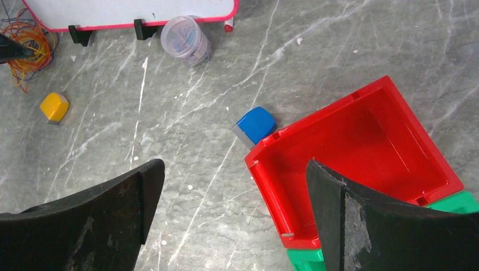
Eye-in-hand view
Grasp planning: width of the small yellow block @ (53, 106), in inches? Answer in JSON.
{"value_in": 1.8}
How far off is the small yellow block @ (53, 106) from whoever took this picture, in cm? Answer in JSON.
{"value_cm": 45.2}
